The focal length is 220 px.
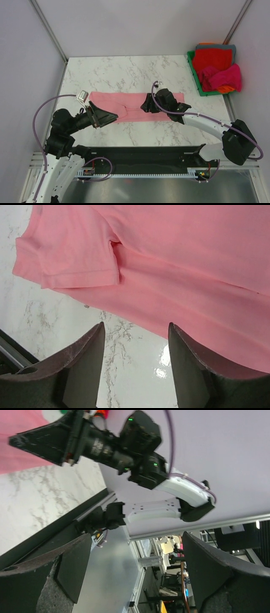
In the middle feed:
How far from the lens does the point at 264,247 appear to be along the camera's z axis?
0.693ft

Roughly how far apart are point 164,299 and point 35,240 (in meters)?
0.28

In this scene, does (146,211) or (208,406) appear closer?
(208,406)

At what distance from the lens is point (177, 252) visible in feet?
0.85

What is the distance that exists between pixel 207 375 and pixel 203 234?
21.0 centimetres

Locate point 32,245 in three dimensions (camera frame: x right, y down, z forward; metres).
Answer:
(-0.185, -0.110, 0.385)

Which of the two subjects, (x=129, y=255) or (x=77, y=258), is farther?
(x=77, y=258)

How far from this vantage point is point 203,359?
8.6 cm

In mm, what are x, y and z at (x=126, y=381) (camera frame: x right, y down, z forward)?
(-12, 104, 305)

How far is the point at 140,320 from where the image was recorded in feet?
0.95

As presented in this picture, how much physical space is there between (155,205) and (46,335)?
285 millimetres

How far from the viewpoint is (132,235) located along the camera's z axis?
0.956 ft

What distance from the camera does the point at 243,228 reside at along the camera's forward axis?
22.1cm

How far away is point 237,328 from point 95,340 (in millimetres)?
171

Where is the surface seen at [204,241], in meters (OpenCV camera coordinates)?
(0.080, -0.074, 0.242)

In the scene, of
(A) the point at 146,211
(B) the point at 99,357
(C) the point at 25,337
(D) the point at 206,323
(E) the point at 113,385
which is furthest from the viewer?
(C) the point at 25,337

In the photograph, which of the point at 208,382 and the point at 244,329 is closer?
the point at 208,382

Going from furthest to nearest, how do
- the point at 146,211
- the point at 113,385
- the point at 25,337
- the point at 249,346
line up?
the point at 25,337 > the point at 113,385 > the point at 146,211 > the point at 249,346

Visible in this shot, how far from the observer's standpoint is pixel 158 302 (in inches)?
10.80

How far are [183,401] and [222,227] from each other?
19.7 cm

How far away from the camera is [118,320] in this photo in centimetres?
30.9

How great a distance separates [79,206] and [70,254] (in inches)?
3.07

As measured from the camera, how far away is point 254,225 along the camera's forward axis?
0.707 feet
